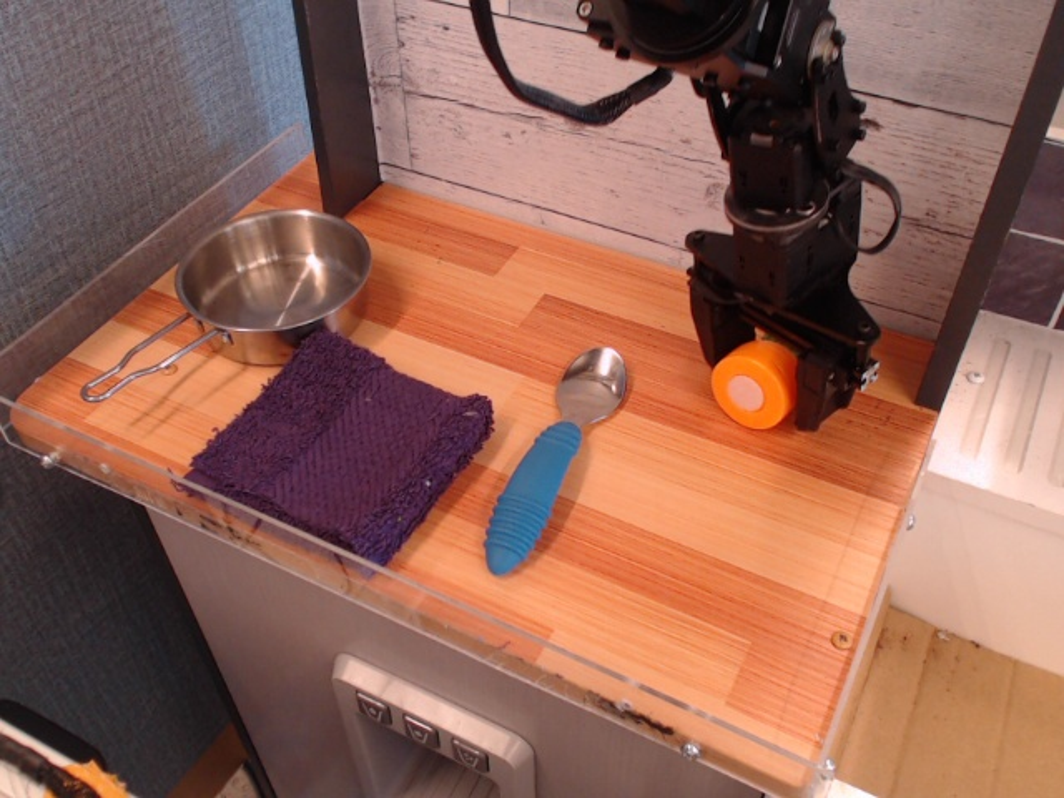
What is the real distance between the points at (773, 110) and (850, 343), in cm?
9.6
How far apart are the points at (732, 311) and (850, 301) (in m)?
0.073
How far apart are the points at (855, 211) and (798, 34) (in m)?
0.114
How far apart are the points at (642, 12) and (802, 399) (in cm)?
21.4
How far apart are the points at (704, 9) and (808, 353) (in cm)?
19.4
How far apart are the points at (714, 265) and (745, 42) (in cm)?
16.9
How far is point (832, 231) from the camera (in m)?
0.408
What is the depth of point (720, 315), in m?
0.467
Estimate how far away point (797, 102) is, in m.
0.333
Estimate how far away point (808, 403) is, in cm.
43.6
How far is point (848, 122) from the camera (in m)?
0.374
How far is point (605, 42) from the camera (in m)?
0.312
